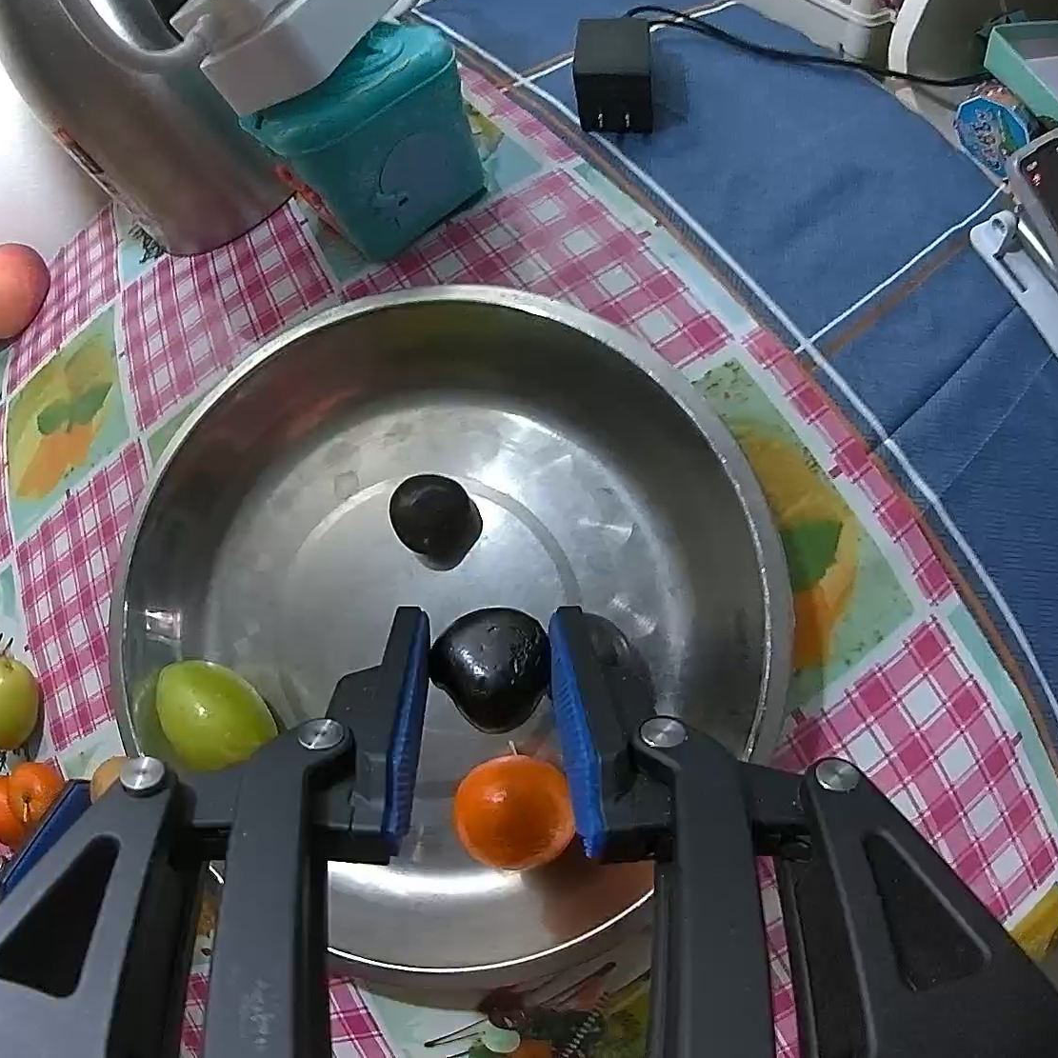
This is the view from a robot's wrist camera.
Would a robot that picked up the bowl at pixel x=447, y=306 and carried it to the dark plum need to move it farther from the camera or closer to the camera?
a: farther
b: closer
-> b
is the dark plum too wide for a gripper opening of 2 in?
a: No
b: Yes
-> a
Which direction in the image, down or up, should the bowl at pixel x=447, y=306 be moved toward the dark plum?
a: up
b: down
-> b
